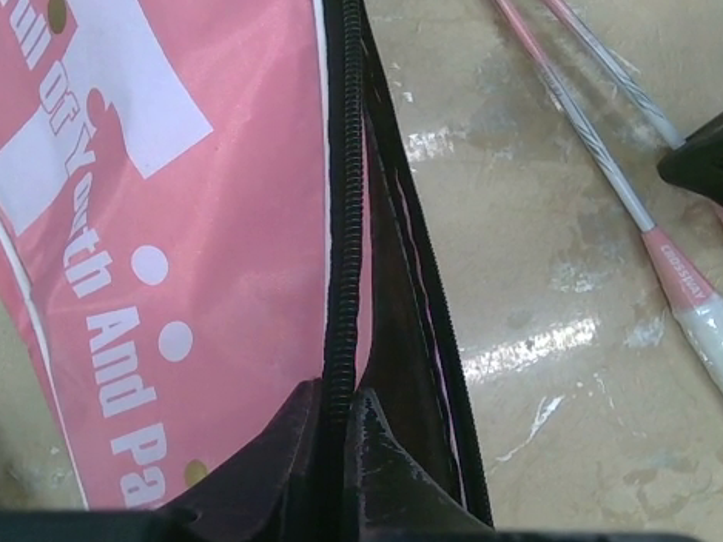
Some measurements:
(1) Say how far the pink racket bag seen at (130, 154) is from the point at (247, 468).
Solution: Straight line: 13.4 centimetres.
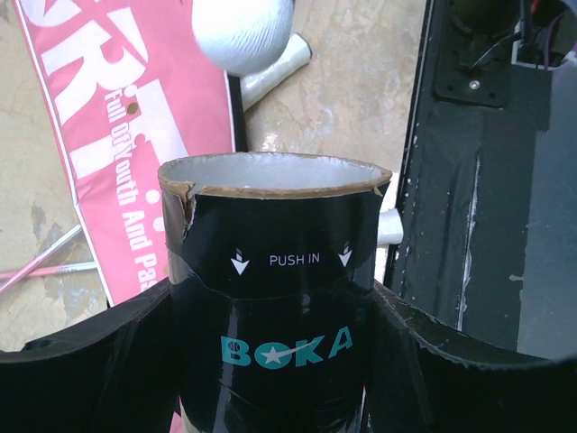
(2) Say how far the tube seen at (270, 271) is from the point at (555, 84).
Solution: Straight line: 39.6 centimetres.
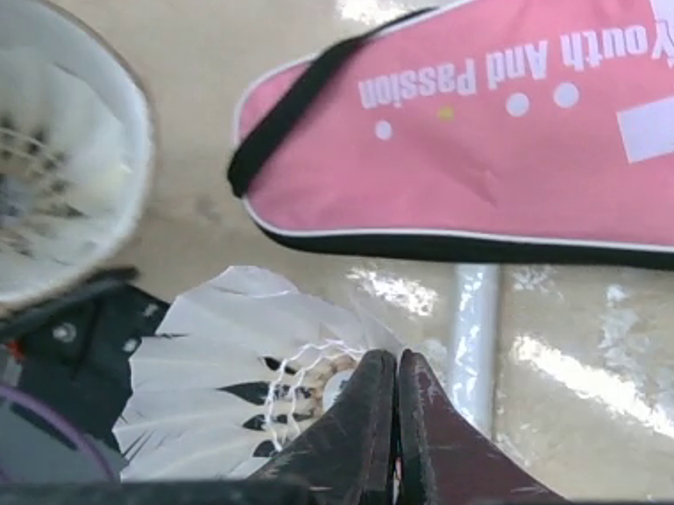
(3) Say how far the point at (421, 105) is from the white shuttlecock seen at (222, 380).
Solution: Straight line: 25.1 centimetres.
